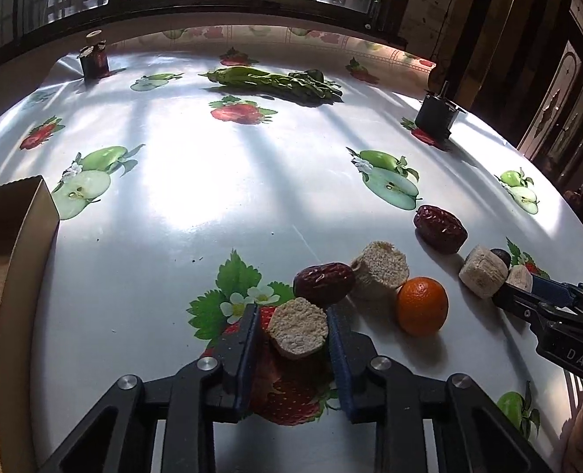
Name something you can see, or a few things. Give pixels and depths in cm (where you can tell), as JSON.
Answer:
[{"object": "tan round fruit chunk", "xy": [297, 334], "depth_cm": 11.0}, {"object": "cardboard box", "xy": [28, 252]}, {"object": "dark red date", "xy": [323, 282], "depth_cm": 12.8}, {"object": "small jar", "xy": [94, 59]}, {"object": "orange", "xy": [422, 305], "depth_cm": 12.0}, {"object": "fruit-print cloth", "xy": [252, 174], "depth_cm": 20.1}]

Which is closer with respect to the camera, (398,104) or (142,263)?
(142,263)

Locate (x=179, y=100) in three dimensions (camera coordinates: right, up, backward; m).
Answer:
(-0.136, 0.166, -0.280)

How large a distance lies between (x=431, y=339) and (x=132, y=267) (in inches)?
6.92

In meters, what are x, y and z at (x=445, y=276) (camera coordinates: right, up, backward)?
(0.109, -0.028, -0.168)

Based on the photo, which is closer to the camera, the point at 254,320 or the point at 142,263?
the point at 254,320

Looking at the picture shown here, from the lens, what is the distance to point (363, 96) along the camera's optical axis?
399mm

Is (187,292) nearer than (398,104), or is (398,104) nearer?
(187,292)

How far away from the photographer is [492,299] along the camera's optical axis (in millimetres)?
157

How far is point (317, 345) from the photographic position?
0.11 metres

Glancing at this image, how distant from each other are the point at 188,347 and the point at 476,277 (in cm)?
17.8

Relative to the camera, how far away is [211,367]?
2.86 inches

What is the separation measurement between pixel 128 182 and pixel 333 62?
0.50 m

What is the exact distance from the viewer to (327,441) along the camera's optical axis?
3.64 inches

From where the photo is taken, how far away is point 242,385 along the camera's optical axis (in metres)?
0.07

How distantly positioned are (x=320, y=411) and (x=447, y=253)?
0.14 metres

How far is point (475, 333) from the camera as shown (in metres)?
0.14

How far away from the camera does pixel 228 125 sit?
24.8 centimetres
